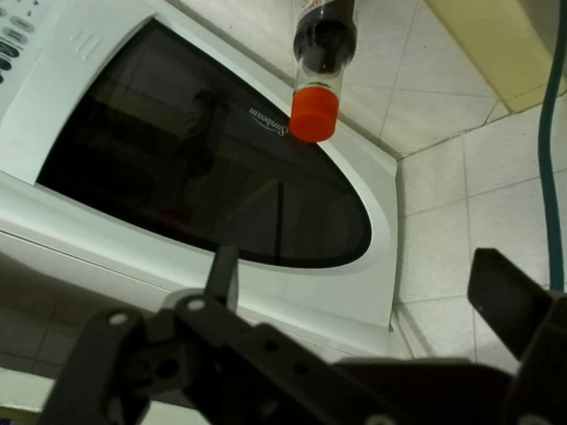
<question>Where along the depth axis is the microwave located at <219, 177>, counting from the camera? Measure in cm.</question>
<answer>The camera is 37.4 cm from the microwave located at <219, 177>.</answer>
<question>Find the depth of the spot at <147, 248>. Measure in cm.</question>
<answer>About 30.0 cm.</answer>
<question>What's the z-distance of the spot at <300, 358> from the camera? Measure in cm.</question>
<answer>Around 8.7 cm.</answer>
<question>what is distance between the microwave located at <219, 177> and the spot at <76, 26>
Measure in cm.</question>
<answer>About 15.9 cm apart.</answer>
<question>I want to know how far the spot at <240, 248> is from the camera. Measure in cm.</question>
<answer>Its depth is about 35.7 cm.</answer>
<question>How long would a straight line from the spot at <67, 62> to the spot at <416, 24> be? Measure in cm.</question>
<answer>~30.9 cm</answer>
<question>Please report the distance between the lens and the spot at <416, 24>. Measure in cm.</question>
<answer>Close to 41.6 cm.</answer>
